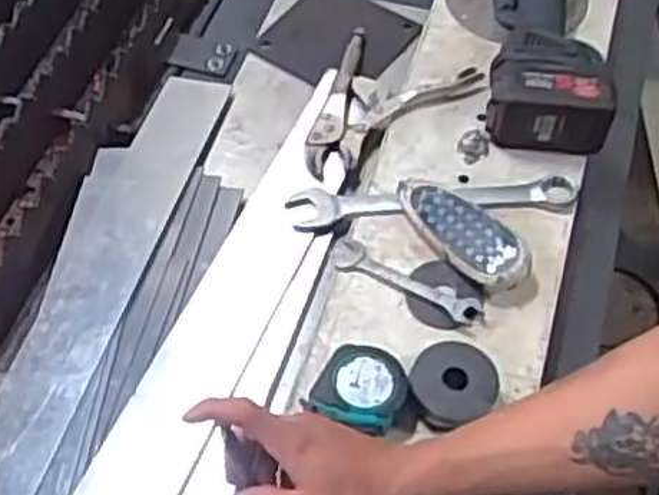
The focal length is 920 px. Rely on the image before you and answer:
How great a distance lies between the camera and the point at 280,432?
0.651m

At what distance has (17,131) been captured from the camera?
3.438ft

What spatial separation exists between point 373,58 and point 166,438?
0.505 metres

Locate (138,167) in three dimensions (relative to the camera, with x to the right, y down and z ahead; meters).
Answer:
(-0.206, -0.086, 0.988)

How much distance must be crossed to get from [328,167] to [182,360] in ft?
0.840

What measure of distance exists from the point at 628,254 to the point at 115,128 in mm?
1093

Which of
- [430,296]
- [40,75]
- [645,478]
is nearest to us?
[645,478]

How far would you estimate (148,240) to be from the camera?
928 millimetres

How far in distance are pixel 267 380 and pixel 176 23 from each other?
505mm

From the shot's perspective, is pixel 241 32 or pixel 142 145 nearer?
pixel 142 145

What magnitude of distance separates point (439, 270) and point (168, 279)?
0.264 metres

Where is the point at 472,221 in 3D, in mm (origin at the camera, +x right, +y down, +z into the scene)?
(134, -24, 881)

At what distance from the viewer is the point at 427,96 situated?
1010 mm

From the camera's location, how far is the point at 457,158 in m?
0.970

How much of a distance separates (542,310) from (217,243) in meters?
0.325

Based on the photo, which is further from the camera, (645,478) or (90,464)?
(90,464)

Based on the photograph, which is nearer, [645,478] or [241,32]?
[645,478]

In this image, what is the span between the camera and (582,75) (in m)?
0.918

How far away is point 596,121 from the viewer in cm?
91.7

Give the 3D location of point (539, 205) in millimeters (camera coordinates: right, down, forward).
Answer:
(208, -41, 929)

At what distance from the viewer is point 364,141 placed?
0.984 meters

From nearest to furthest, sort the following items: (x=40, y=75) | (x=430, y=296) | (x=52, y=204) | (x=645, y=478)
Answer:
(x=645, y=478) → (x=430, y=296) → (x=52, y=204) → (x=40, y=75)

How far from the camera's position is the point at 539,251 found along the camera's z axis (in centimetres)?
90.2
